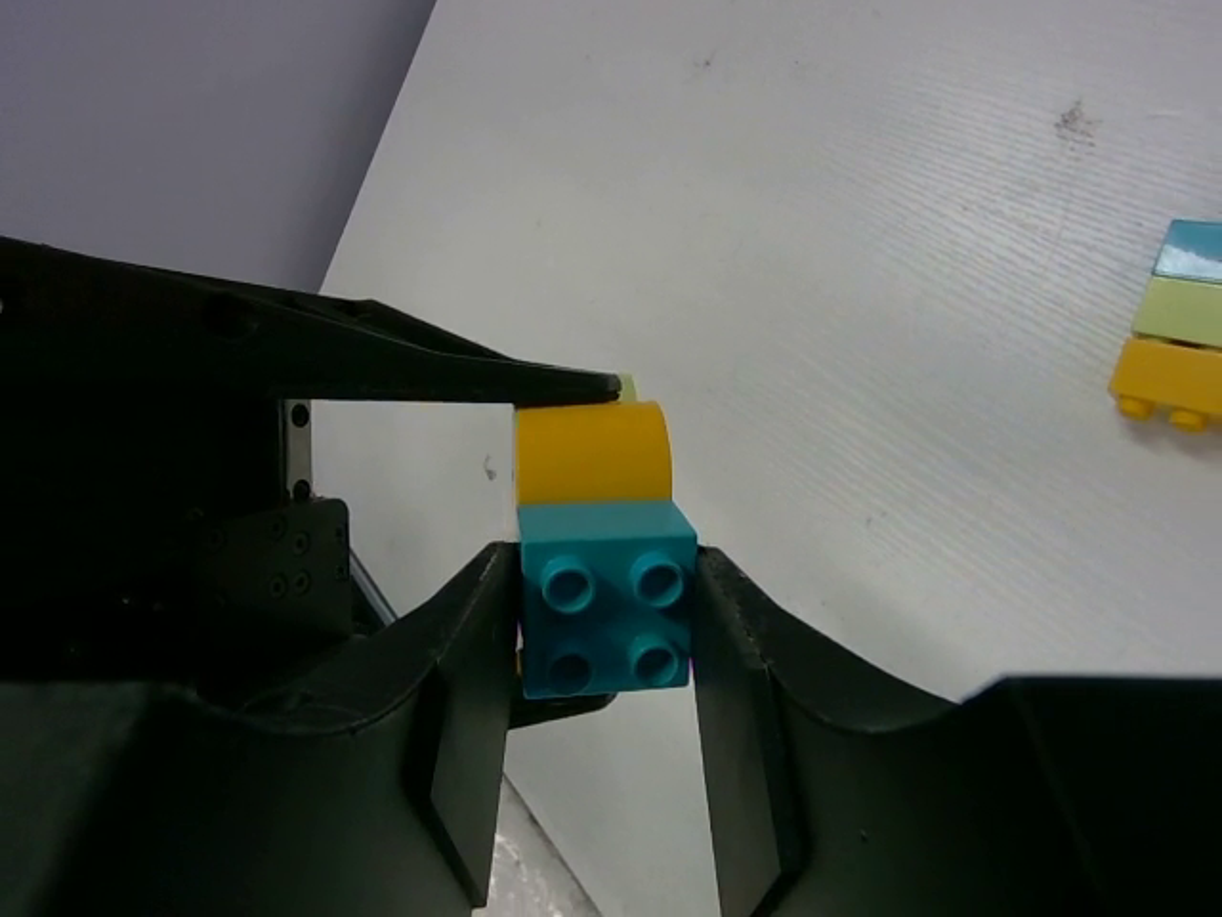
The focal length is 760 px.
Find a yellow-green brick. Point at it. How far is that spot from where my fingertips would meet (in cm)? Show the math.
Where the fingertips would meet: pixel (604, 561), depth ~ 14.9 cm
Yellow-green brick: pixel (1180, 310), depth ~ 24.2 cm
Ahead = object depth - fingertip depth = 24.2 - 14.9 = 9.3 cm
Right of the fingertips ~ 18.7 cm
Down from the fingertips ~ -6.8 cm
Distance = sqrt(ahead**2 + right**2 + down**2) = sqrt(9.3**2 + 18.7**2 + (-6.8)**2) = 22.0 cm
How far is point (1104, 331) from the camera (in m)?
0.28
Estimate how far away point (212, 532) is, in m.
0.16
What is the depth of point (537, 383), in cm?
16.0
